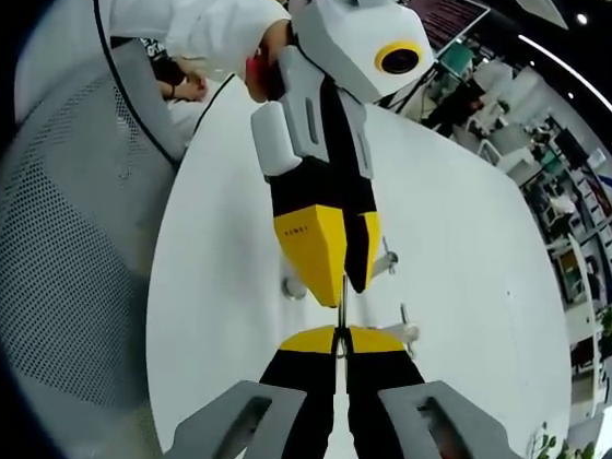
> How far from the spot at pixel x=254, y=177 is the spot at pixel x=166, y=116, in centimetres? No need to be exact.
About 14 centimetres.
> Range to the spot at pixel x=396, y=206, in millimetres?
About 331 millimetres.
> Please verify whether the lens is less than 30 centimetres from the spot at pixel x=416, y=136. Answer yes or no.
No.
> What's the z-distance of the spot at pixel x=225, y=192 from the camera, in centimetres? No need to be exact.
About 25 centimetres.
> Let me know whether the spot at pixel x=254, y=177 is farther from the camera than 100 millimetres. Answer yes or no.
Yes.
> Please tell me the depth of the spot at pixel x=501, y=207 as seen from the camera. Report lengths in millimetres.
About 505 millimetres.
